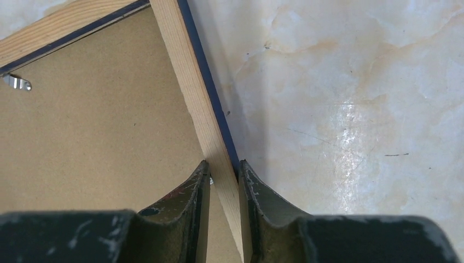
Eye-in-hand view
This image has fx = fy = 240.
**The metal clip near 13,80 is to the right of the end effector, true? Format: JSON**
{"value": false}

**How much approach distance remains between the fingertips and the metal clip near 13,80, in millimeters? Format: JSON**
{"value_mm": 58}

